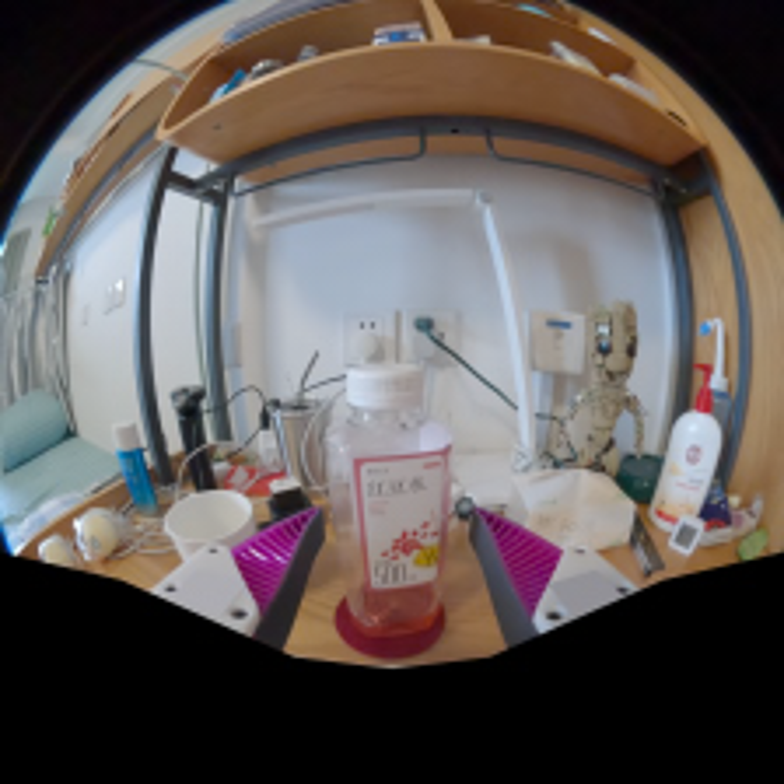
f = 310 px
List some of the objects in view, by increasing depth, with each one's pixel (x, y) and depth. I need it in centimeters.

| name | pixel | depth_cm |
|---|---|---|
| clear plastic bottle | [386, 463] | 13.9 |
| red round coaster | [414, 642] | 16.3 |
| white bowl | [208, 516] | 21.0 |
| white plastic bag | [565, 509] | 24.0 |
| robot figurine | [610, 330] | 25.9 |
| white desk lamp | [428, 197] | 32.0 |
| black electric shaver | [187, 400] | 32.2 |
| metal cup | [292, 418] | 34.8 |

